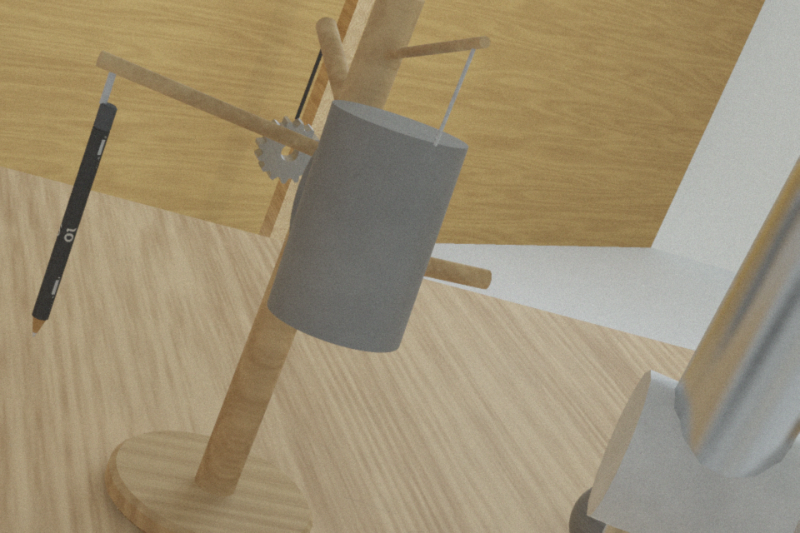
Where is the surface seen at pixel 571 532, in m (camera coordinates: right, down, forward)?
(0.106, 0.165, 0.878)

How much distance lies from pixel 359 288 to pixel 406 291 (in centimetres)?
2.4

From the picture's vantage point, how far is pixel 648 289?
17.714ft

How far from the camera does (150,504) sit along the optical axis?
729 millimetres

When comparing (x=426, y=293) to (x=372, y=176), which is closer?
(x=372, y=176)

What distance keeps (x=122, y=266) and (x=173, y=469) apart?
1.032 ft

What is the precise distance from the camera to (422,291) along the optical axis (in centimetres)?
126.8

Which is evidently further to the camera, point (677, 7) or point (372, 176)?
point (677, 7)

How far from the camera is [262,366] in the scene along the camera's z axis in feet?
2.426

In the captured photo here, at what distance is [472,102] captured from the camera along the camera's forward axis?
182.74 inches

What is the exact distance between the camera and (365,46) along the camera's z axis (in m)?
0.691

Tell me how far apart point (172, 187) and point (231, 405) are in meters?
3.154

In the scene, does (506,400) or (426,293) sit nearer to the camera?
(506,400)

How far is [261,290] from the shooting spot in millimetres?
1118

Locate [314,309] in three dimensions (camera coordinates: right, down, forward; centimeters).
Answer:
(-3.8, 1.9, 62.7)

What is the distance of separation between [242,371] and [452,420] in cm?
30.6

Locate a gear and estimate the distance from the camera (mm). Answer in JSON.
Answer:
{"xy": [280, 161], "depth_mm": 790}

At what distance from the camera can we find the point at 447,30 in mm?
4370
